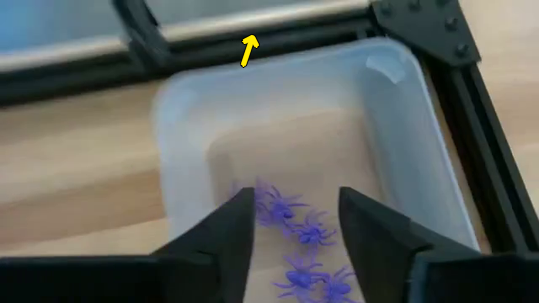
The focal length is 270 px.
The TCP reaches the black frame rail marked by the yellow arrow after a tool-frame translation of 27 mm left, 63 mm up and 114 mm forward.
